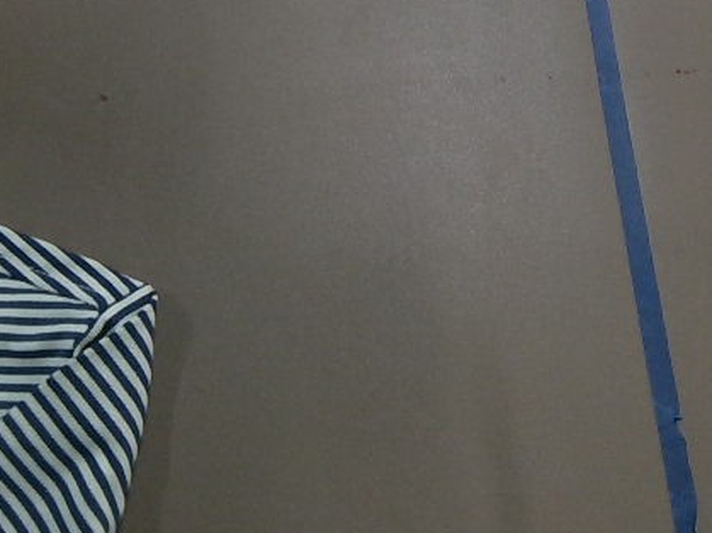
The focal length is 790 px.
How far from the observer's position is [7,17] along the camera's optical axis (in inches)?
13.22

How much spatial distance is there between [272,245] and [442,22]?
0.409ft

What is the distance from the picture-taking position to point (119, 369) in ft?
0.958

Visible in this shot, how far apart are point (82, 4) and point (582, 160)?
0.732 ft

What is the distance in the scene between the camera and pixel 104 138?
1.058 feet

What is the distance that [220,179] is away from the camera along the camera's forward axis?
1.044ft

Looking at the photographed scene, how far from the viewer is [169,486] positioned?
288mm

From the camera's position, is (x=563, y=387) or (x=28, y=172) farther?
(x=28, y=172)

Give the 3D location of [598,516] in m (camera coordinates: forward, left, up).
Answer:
(0.284, -0.087, -0.090)

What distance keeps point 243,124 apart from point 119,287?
0.082 meters

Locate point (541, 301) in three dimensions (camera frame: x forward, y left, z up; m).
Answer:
(0.306, -0.073, -0.014)

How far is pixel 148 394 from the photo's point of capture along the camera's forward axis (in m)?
0.296

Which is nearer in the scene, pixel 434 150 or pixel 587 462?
pixel 587 462

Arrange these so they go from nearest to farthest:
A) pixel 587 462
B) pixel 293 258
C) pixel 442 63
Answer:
pixel 587 462 → pixel 293 258 → pixel 442 63

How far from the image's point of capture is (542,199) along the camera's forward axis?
1.040 feet

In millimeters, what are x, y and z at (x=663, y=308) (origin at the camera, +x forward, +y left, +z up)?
(305, -121, -17)

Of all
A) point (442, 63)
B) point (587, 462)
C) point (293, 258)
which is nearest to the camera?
point (587, 462)

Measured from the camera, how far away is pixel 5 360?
0.971 ft

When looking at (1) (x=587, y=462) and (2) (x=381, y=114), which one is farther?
(2) (x=381, y=114)

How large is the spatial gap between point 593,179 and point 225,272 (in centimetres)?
15.4

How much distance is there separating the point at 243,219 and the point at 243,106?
50mm

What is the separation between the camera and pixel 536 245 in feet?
1.023

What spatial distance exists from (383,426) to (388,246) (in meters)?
0.069
